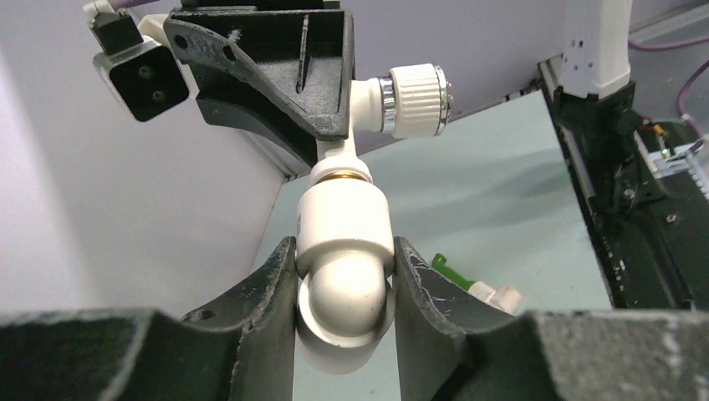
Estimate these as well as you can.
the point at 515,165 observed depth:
0.636 meters.
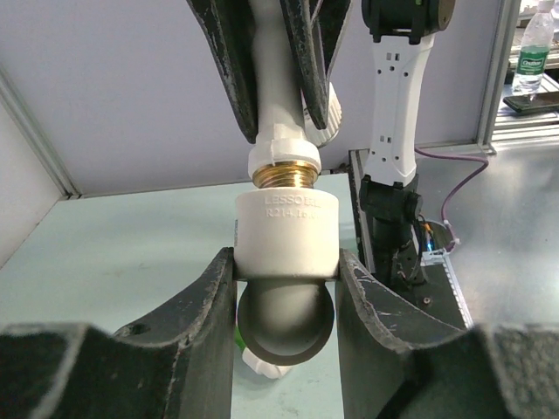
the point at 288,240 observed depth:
0.117 meters.
